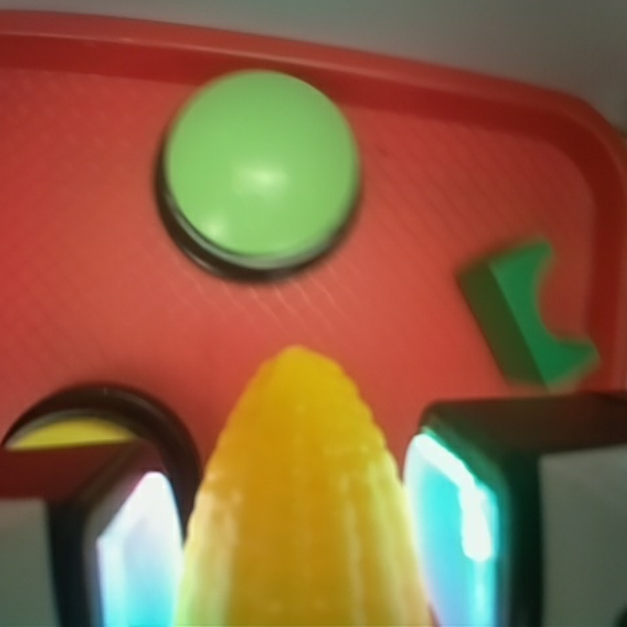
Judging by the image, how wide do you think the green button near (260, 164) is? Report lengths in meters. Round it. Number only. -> 0.07
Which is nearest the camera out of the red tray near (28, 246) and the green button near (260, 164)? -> green button
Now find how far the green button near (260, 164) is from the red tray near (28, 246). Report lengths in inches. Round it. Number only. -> 4
